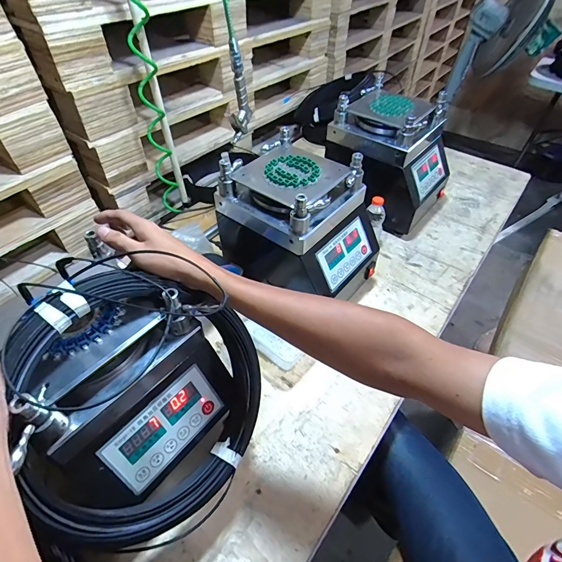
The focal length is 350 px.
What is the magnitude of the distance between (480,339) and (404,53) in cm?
165.8

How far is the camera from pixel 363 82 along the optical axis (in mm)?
1202

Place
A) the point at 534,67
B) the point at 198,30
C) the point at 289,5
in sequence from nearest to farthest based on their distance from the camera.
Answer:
the point at 198,30 → the point at 289,5 → the point at 534,67

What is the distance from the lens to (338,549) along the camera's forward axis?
3.752 feet

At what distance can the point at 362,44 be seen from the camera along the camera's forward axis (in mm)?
1657

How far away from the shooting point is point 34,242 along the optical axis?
90.8 centimetres

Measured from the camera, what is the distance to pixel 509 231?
7.406 ft

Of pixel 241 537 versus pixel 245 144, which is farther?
pixel 245 144

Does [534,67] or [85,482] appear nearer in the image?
[85,482]

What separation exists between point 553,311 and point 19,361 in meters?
1.199

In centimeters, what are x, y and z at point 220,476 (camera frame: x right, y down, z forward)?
(-8.0, 25.8, 46.0)

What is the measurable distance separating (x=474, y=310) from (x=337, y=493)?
155.4cm

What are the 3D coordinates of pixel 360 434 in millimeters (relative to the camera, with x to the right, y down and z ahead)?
(138, 266, 602)

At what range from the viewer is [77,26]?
27.48 inches

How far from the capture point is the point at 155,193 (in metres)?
1.134

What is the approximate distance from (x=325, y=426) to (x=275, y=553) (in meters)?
0.198

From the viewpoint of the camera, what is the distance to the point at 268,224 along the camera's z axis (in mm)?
623

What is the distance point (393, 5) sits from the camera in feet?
4.889

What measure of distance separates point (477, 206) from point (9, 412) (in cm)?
118.4

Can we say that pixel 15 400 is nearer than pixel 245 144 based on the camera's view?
Yes

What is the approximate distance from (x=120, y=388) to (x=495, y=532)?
0.622m

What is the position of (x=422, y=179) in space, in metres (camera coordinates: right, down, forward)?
(0.359, -0.259, 0.887)

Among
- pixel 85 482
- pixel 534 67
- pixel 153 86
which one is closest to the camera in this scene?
pixel 85 482
